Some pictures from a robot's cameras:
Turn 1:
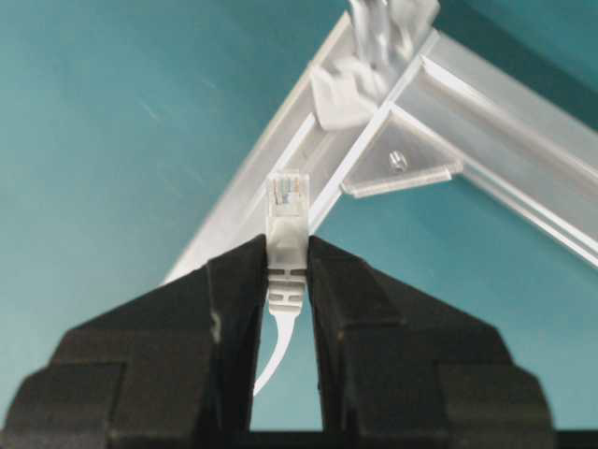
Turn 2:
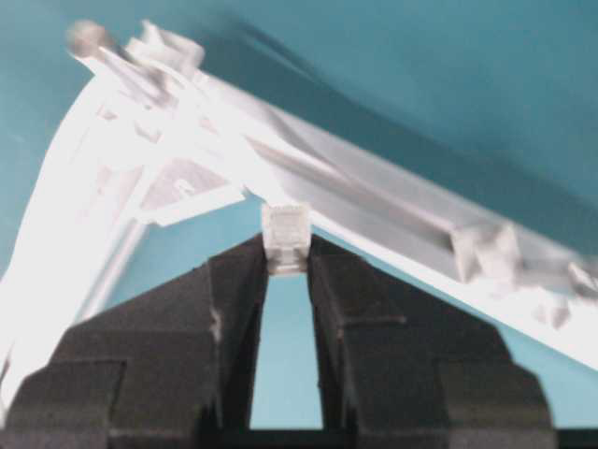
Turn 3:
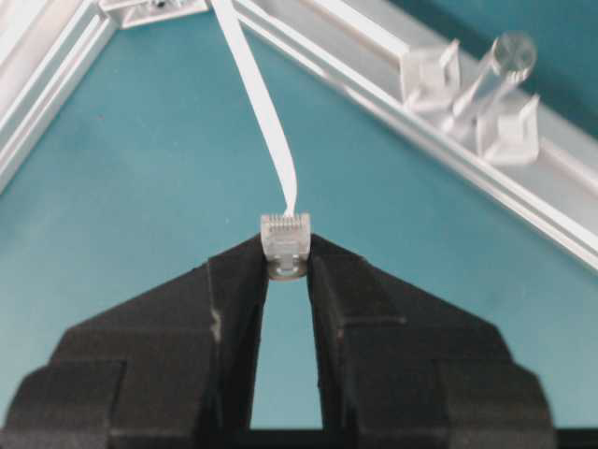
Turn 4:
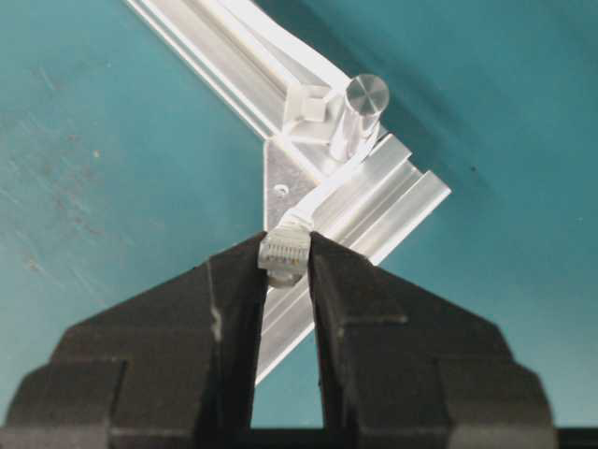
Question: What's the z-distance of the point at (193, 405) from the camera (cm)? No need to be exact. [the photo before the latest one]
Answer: 7

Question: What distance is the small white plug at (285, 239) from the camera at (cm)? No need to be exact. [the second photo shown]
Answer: 15

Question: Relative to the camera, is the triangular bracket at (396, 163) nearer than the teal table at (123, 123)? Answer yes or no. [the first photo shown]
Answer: Yes.

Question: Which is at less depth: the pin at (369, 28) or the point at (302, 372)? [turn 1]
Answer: pin at (369, 28)

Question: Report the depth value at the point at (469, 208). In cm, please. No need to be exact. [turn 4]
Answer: 24

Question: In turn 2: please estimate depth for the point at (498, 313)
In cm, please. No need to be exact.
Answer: 21

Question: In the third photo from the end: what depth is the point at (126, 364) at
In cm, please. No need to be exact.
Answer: 8

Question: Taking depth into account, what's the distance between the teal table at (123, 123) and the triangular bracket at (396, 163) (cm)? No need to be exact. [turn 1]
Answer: 11

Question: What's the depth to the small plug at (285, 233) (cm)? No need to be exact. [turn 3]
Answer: 15

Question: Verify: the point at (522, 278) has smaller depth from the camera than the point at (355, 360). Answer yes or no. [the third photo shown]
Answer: No.

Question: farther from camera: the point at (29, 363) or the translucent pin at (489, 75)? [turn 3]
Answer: point at (29, 363)

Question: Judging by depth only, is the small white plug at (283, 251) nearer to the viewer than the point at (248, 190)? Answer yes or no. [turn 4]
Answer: Yes.

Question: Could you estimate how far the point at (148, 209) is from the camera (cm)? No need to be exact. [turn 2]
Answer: 22

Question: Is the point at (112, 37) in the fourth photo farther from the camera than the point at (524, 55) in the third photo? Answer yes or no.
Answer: Yes.

